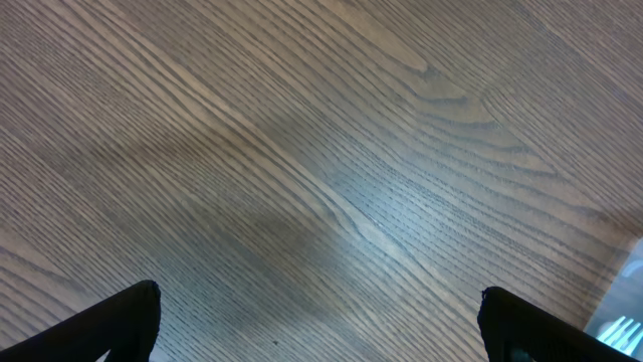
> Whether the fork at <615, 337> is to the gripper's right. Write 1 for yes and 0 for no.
1
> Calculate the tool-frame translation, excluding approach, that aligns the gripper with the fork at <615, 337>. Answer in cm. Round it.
To center the fork at <615, 337> on the tool axis, the gripper moves 23 cm right and 15 cm down.
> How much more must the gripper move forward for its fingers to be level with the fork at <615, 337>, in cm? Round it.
The forward distance from the fingertips along the tool axis to the fork at <615, 337> is 10 cm.
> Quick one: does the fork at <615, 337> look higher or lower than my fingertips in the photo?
The fork at <615, 337> is lower in the photo.
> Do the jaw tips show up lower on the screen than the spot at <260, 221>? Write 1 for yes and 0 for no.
1.
